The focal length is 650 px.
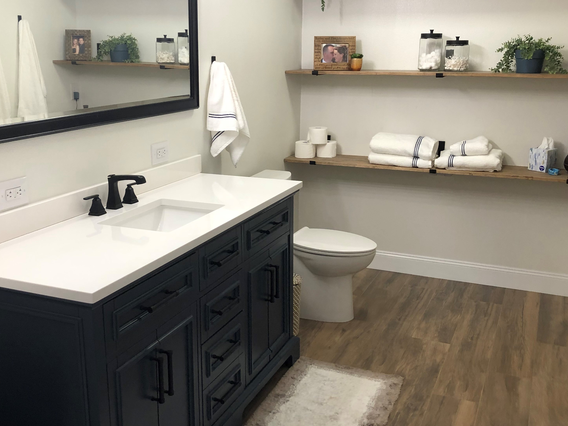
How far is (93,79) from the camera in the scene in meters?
2.27

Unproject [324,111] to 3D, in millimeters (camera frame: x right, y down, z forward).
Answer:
(261, -652, 4212)

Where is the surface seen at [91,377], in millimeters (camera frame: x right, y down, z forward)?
(-478, 408, 1596)

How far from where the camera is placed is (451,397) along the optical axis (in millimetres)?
2716

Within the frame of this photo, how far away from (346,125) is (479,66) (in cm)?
87

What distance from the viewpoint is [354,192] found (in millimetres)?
4258

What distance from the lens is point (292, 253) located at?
284cm

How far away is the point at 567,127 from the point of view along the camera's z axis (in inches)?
143

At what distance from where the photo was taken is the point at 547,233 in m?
3.83

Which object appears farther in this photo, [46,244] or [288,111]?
[288,111]

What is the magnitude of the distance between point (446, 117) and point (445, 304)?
1.11 metres

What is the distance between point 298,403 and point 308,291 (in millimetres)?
872

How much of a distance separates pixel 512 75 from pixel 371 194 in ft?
3.82

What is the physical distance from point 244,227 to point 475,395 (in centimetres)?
126

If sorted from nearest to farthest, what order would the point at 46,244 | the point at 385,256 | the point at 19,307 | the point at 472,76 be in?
the point at 19,307 < the point at 46,244 < the point at 472,76 < the point at 385,256

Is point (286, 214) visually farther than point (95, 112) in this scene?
Yes

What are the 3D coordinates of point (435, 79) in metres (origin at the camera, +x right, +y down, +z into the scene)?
(0.89, -0.78, 3.87)

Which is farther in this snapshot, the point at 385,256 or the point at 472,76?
the point at 385,256

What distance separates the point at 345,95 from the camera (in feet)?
13.5

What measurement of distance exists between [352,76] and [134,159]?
1926 mm

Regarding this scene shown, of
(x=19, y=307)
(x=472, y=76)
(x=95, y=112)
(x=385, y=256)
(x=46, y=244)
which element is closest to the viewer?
(x=19, y=307)

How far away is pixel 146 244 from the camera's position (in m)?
1.90

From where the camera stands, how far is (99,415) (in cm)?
162
